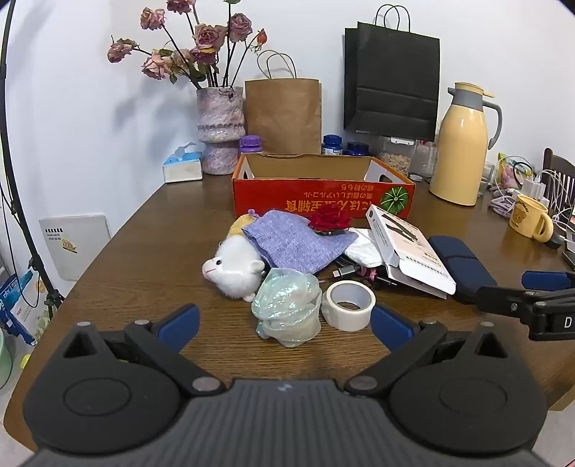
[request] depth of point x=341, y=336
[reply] 9.4 in
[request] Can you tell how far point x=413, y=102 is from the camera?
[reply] 23.8 in
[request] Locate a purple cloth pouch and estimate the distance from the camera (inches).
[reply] x=291, y=241, 11.7 in
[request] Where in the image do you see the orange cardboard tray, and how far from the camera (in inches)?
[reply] x=323, y=194, 17.1 in
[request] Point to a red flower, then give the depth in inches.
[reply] x=329, y=219, 13.4 in
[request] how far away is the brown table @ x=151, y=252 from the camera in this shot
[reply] 14.0 in
